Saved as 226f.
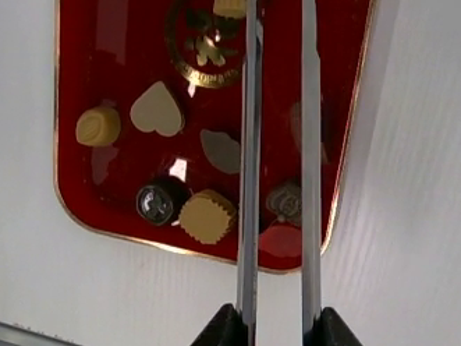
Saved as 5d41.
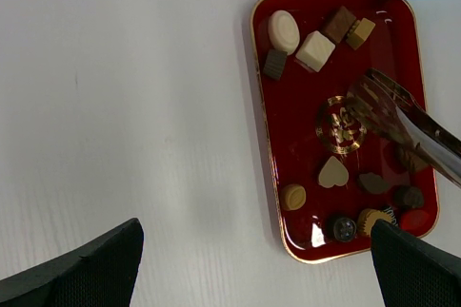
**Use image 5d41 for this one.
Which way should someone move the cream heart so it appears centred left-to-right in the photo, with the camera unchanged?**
left

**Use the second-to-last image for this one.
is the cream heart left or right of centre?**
left

